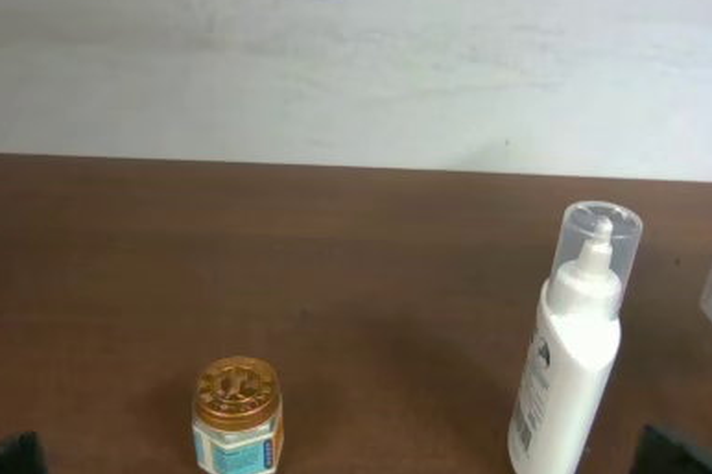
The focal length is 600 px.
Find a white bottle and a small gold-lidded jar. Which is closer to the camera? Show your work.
White bottle: pixel (578, 331), depth ≈ 23.9 cm
Small gold-lidded jar: pixel (238, 428), depth ≈ 26.6 cm
Comparison: 23.9 < 26.6
Closer to the camera: white bottle
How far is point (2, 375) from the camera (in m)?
0.35
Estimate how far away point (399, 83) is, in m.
0.59
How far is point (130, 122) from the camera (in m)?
0.63
